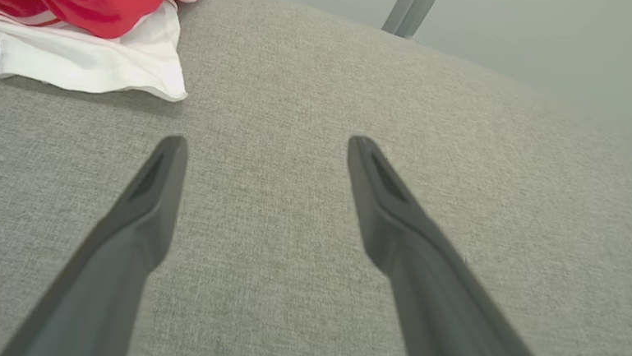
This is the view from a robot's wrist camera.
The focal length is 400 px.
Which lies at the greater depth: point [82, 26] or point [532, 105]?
point [532, 105]
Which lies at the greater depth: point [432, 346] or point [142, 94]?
point [142, 94]
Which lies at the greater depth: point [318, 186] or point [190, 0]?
point [190, 0]
